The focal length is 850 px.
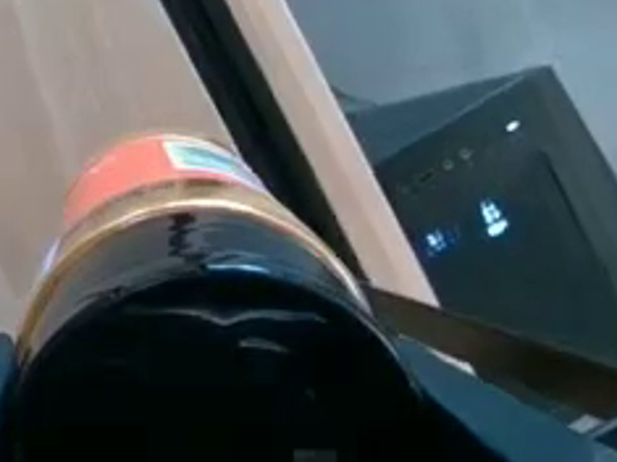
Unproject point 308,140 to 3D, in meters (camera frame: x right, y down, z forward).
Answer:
(-0.001, -0.028, 0.264)

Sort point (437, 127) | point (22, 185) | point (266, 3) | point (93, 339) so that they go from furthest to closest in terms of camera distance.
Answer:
point (437, 127) → point (266, 3) → point (22, 185) → point (93, 339)

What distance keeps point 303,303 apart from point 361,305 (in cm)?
1.0

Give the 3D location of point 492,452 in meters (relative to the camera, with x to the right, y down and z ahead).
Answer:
(0.015, 0.019, 0.079)

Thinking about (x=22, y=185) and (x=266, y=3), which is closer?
(x=22, y=185)

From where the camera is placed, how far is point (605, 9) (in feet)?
4.046

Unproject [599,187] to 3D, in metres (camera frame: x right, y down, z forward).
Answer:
(0.198, -0.031, 0.656)

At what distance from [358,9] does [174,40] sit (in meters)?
0.934

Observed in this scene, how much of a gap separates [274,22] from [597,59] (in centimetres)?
105.4

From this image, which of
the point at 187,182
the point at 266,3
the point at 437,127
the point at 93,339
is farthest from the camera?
the point at 437,127

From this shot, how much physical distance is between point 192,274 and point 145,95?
148mm

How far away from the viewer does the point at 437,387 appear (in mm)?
94

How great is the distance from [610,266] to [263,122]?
18.04 inches

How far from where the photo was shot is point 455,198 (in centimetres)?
61.7

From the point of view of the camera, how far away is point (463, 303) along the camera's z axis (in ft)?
2.039

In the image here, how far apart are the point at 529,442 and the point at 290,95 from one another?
0.632 feet

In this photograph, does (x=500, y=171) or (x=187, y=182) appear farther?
(x=500, y=171)

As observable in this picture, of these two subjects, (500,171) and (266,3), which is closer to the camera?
(266,3)

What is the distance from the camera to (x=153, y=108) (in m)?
0.224

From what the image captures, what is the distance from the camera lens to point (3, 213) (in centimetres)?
21.2

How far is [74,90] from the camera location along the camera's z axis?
21.7 centimetres

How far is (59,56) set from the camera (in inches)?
8.46

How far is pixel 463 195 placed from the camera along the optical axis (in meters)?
0.619
